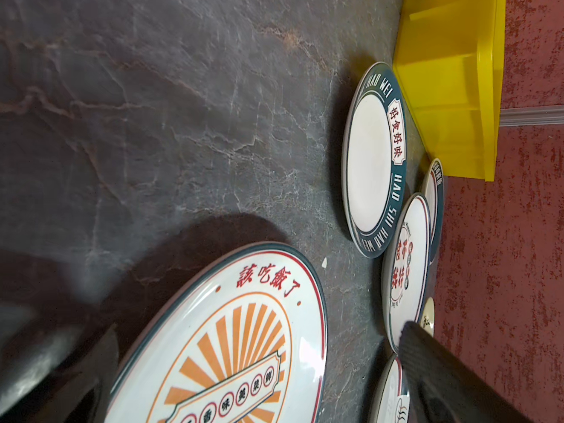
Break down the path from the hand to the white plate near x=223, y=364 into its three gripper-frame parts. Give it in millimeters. left 19, then down 66, then forward 32
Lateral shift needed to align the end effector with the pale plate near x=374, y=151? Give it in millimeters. right 125
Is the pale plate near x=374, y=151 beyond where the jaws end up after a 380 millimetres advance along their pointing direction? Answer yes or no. No
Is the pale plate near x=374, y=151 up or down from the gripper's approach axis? down
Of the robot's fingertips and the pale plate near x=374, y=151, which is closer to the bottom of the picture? The robot's fingertips
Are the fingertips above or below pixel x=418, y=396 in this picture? Above
